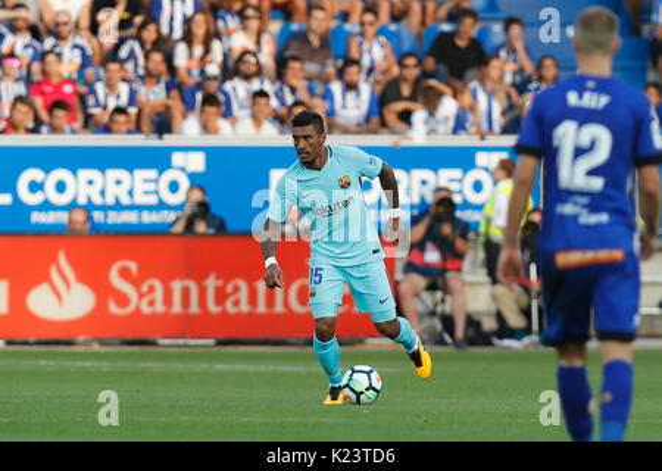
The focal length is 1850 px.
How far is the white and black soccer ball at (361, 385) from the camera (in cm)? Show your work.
Opposite edges: (341, 384), (382, 384)
Actual span ≈ 30.7 cm
Span in the image = 382 − 341 = 41 px
Distance from the camera = focal length × actual span / span in the image = 1850 × 30.7 / 41 = 1385.2 cm
